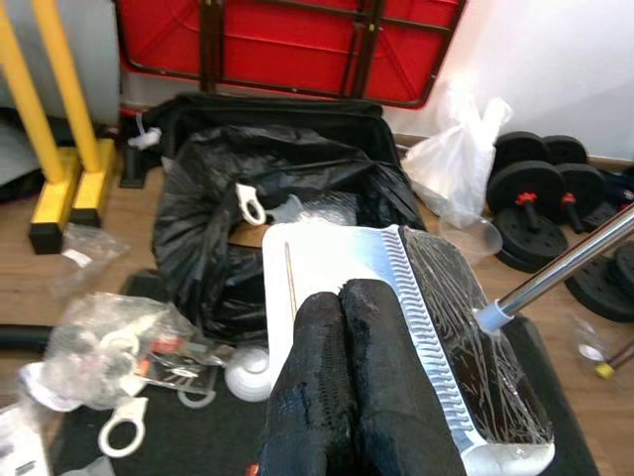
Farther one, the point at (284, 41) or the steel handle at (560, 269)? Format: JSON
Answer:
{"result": "point at (284, 41)"}
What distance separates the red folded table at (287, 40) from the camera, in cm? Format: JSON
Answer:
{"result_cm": 101.2}
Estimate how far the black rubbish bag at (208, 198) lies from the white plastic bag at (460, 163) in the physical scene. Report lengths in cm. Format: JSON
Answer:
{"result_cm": 70.9}
